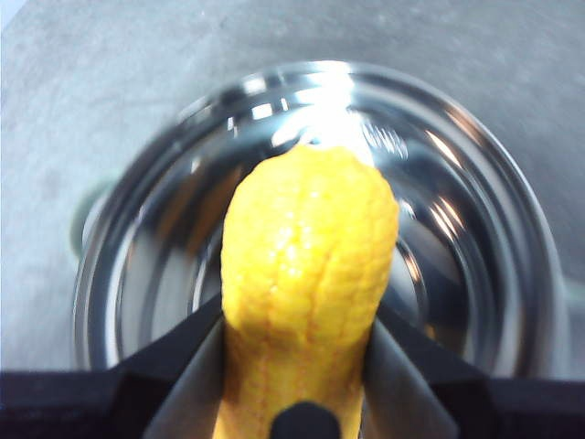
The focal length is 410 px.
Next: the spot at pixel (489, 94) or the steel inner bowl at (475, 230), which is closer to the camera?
steel inner bowl at (475, 230)
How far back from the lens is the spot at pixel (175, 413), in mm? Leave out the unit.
80
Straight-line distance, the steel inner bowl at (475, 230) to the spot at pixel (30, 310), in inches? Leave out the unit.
16.4
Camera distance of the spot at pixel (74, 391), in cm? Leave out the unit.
5.5
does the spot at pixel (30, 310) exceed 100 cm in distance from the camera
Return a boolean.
False
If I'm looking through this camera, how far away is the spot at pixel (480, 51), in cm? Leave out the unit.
35.5
